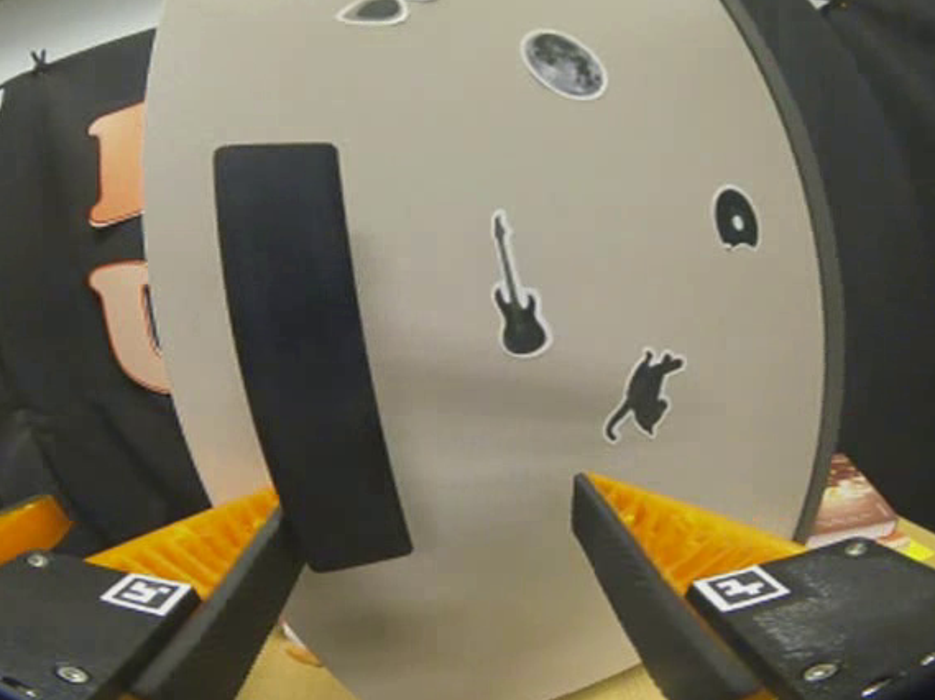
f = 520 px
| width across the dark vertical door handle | 0.031 meters. |
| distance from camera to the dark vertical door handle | 0.119 meters. |
